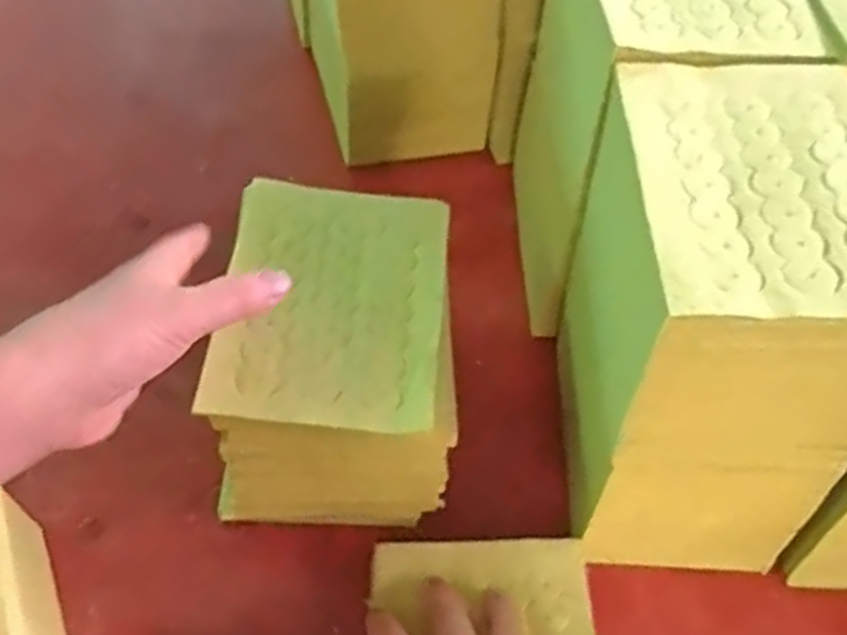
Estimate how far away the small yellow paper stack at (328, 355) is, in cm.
46.8
